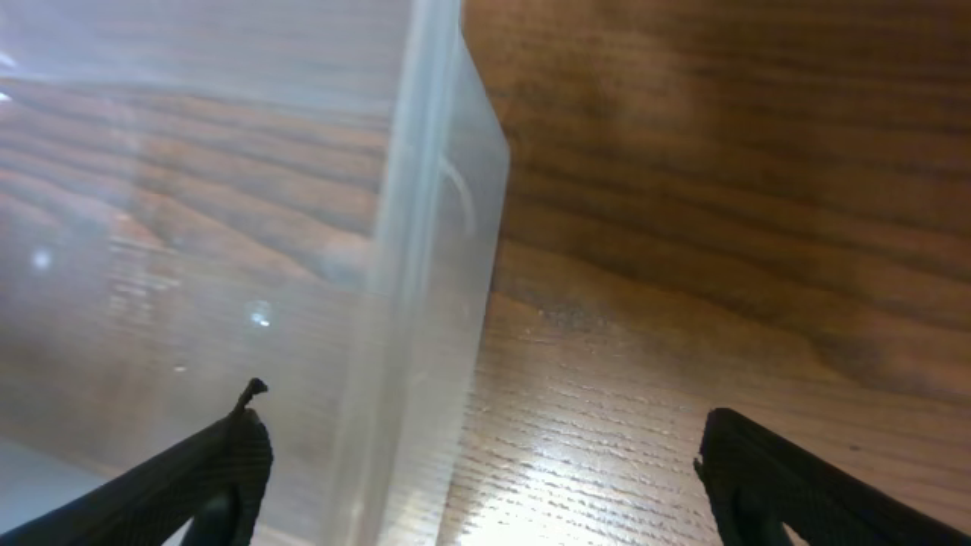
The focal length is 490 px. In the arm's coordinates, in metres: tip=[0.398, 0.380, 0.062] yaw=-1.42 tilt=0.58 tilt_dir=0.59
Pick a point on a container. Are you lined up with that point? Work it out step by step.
Container: pixel (254, 152)
Going straight down, the gripper lands at: (537, 396)
Offset right in the image ≈ -0.112 m
Offset up in the image ≈ 0.089 m
Image right, in the arm's axes = (cos(yaw), sin(yaw)) = (cos(-1.42), sin(-1.42)) = (0.150, -0.989)
Image up, in the arm's axes = (-sin(yaw), cos(yaw)) = (0.989, 0.150)
Move = offset right × image right + offset up × image up = -0.112 × (0.150, -0.989) + 0.089 × (0.989, 0.150) = (0.071, 0.124) m
Target = tip + move = (0.398, 0.380) + (0.071, 0.124) = (0.469, 0.504) m
Length of the move = √(0.071² + 0.124²) = 0.143 m
Lined up (within 0.02 m)? 0.143 ≥ 0.02, so no
